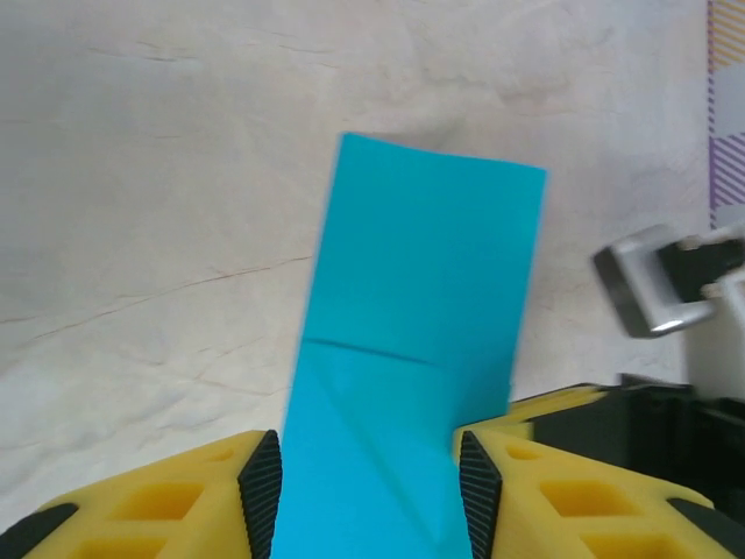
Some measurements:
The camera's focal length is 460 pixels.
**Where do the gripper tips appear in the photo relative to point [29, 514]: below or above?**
above

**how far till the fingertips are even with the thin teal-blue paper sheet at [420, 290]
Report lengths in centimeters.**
11.0

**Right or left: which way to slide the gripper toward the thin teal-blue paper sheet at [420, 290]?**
right

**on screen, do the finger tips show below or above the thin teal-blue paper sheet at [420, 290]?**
below

